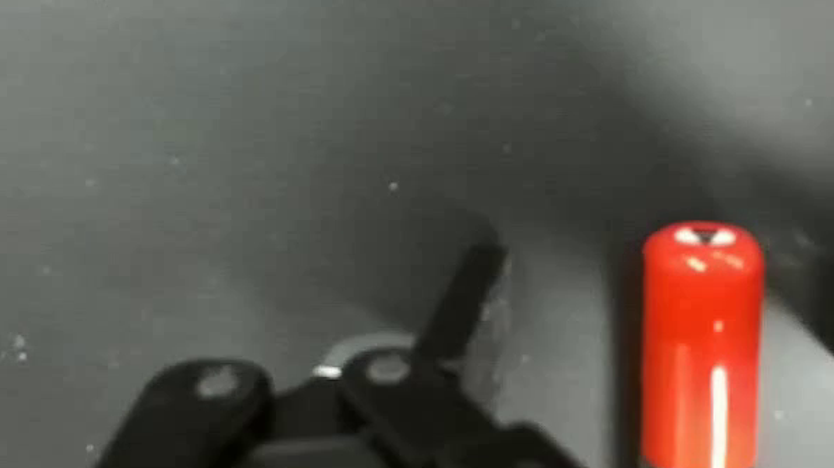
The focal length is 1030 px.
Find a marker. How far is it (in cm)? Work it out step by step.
Location: (701, 358)
Edge pixels: (641, 373), (759, 375)
Apparent size = sqrt((759 - 641)^2 + (375 - 373)^2) = 118 px
Actual size ≈ 1.8 cm
Depth = focal length * actual size / apparent size = 1030 * 1.8 / 118 = 15.7 cm
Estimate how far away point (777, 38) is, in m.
0.161
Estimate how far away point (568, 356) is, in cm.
17.1
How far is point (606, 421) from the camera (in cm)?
17.5
